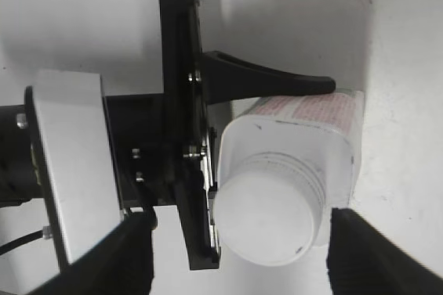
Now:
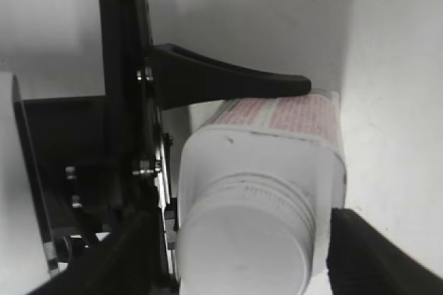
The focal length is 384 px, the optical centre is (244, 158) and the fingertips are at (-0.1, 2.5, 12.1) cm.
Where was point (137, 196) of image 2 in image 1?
[186, 176]
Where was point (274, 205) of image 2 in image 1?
[289, 175]
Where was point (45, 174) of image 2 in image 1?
[118, 154]
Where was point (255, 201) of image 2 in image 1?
[274, 172]
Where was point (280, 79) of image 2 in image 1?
[307, 79]
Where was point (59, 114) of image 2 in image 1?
[129, 106]
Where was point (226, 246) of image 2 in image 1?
[251, 204]
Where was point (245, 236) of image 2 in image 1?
[266, 198]
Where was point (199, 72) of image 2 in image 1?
[239, 74]
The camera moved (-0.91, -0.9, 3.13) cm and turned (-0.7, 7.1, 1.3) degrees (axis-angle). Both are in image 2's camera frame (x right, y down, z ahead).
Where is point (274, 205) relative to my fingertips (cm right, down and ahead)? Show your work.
In image 1: (289, 175)
Lens distortion: small
Without the rotation = (289, 175) rotated by (0.7, -7.1, -1.3) degrees = (242, 170)
Parallax in y = 170 - 205 = -35 px
Pixels from centre = 170 - 158 = 12 px
Depth = (focal length * move down - pixels from centre * move ahead) / parallax = (384 * (-0.9) - 12 * 3.13) / (-35) = (-345.6 - 37.56) / (-35) = -383.16 / (-35) = 10.9 cm
Right of the camera = (x - centre x) * depth / focal length = (274 - 244) * 10.9 / 384 = 0.9 cm
Down from the camera = (y - centre y) * depth / focal length = (205 - 158) * 10.9 / 384 = 1.3 cm
From the fingertips = (right, down, depth) - fingertips = (0.9, 1.3, 10.9) - (-0.1, 2.5, 12.1) = (1.0, -1.2, -1.2) cm
Between the fingers? maybe
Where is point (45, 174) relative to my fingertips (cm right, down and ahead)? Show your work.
In image 1: (118, 154)
Lens distortion: small
Without the rotation = (118, 154) rotated by (0.7, -7.1, -1.3) degrees = (63, 153)
Parallax in y = 153 - 174 = -21 px
Pixels from centre = 153 - 158 = -5 px
Depth = (focal length * move down - pixels from centre * move ahead) / parallax = (384 * (-0.9) - (-5) * 3.13) / (-21) = (-345.6 - (-15.65)) / (-21) = -329.95 / (-21) = 15.7 cm
Right of the camera = (x - centre x) * depth / focal length = (45 - 244) * 15.7 / 384 = -8.1 cm
Down from the camera = (y - centre y) * depth / focal length = (174 - 158) * 15.7 / 384 = 0.7 cm
From the fingertips = (right, down, depth) - fingertips = (-8.1, 0.7, 15.7) - (-0.1, 2.5, 12.1) = (-8.0, -1.8, 3.6) cm
Between the fingers? no
